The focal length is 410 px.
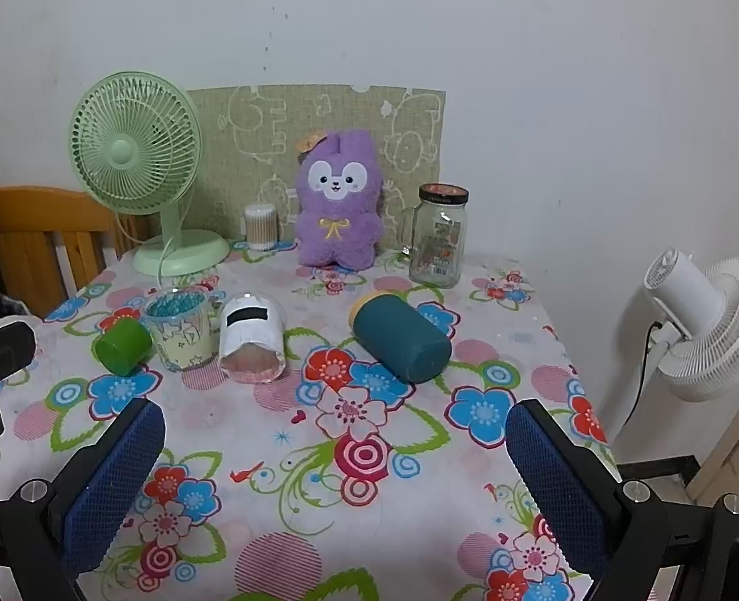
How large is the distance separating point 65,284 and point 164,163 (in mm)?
601

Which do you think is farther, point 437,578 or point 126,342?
point 126,342

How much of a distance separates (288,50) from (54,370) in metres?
0.595

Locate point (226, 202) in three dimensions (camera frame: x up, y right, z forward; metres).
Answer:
(0.182, -0.266, 0.716)

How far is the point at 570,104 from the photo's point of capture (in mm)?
592

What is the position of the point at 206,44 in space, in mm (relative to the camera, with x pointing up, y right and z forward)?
(446, -277, 572)

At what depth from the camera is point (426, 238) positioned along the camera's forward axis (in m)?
0.581

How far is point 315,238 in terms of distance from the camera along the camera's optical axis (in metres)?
0.626

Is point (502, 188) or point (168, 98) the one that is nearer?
point (168, 98)

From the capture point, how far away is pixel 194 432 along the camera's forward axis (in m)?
0.334

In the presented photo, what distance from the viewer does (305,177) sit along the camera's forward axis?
62.1cm

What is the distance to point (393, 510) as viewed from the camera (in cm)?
28.1

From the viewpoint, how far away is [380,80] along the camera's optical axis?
60.3cm

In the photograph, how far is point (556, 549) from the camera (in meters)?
0.244

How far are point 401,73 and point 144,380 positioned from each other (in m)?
0.582

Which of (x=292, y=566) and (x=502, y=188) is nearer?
(x=292, y=566)

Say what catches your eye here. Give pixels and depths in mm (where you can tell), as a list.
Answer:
- patterned clear cup [182,331]
- white fan [704,324]
- white cup [253,340]: 370 mm
- green cup [123,344]: 372 mm
- teal cup [401,338]: 408 mm

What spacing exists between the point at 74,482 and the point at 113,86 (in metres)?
0.569
